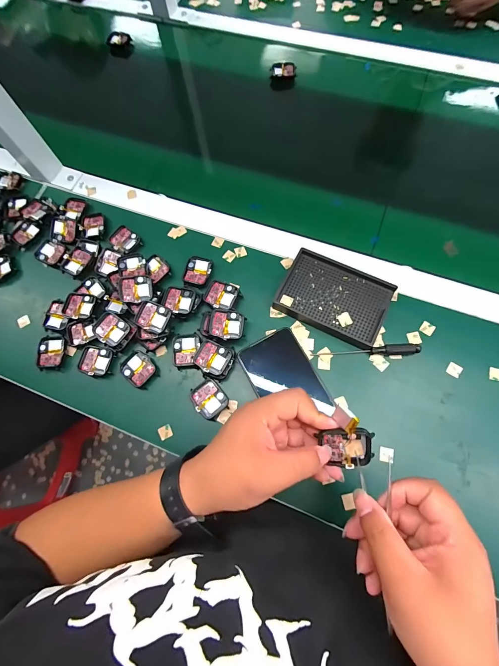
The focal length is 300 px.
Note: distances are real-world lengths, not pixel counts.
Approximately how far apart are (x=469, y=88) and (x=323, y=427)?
658 millimetres

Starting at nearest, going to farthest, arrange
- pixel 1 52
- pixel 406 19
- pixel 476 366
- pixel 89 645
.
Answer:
pixel 89 645 < pixel 476 366 < pixel 406 19 < pixel 1 52

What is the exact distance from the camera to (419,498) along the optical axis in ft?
0.74

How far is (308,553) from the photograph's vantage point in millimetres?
275

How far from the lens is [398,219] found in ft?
1.46

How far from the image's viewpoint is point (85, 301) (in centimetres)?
41.2

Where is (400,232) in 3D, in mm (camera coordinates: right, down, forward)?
(224, -149, 439)

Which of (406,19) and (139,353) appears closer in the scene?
(139,353)

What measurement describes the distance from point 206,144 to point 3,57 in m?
0.90

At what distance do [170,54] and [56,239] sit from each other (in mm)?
549

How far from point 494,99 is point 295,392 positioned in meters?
0.64

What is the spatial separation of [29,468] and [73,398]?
0.93m

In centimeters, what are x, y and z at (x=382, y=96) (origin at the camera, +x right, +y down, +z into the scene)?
(25.2, -45.0, 56.3)

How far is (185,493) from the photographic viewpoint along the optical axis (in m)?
0.24

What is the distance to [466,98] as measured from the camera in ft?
1.71

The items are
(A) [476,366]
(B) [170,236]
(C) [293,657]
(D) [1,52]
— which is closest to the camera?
(C) [293,657]

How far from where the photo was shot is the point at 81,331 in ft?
1.33

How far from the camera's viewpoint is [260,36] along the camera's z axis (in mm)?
584

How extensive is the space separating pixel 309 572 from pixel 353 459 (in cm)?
11.0

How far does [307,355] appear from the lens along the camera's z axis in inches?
14.98

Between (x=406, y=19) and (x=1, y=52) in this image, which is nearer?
(x=406, y=19)

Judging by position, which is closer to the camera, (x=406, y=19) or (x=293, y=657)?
(x=293, y=657)

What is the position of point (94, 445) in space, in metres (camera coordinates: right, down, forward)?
(-0.550, 0.399, 1.051)
